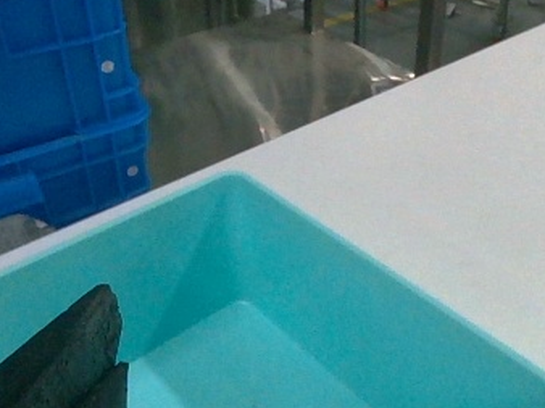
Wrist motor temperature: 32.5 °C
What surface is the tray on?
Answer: It is on a plain white surface, like a tabletop.
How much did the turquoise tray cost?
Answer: Can't tell from the photo.
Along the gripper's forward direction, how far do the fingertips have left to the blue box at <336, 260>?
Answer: About 19.2 cm
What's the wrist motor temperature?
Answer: 32.5 °C
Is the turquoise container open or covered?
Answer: It is open at the top.
